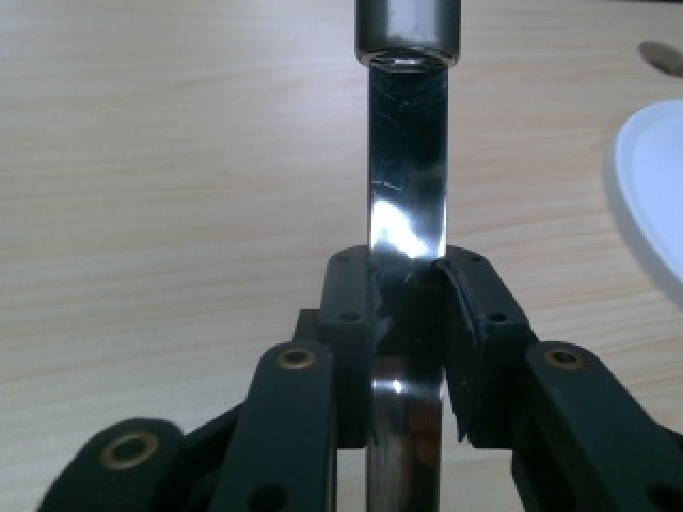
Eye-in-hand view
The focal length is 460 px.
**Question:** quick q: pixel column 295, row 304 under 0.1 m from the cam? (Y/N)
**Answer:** N

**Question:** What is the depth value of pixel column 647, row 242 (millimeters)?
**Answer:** 244 mm

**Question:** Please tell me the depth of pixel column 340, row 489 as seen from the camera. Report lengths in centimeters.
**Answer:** 17.2 cm

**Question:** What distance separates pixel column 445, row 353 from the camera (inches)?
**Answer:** 3.6 in

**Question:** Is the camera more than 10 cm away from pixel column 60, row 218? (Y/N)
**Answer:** Y

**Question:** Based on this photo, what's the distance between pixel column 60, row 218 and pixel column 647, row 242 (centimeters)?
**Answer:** 29.5 cm

